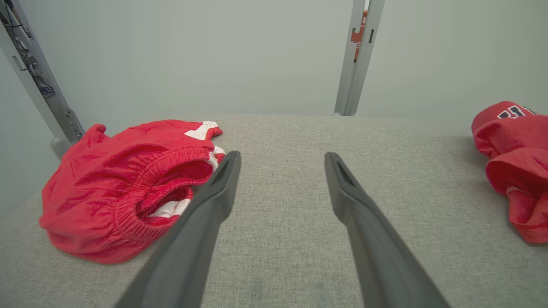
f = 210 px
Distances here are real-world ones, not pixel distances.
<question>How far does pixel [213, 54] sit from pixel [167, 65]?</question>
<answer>~15.2cm.</answer>
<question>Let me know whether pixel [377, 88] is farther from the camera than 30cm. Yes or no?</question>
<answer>Yes.</answer>
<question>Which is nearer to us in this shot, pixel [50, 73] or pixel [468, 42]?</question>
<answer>Pixel [468, 42].</answer>
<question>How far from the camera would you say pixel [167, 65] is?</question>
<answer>~63.3cm.</answer>
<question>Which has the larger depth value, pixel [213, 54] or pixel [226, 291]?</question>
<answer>Pixel [213, 54].</answer>
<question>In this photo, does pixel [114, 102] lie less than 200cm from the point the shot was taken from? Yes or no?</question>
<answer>Yes.</answer>
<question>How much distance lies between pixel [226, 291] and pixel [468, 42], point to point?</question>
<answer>~82.7cm.</answer>
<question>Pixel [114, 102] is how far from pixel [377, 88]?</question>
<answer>~88.0cm.</answer>
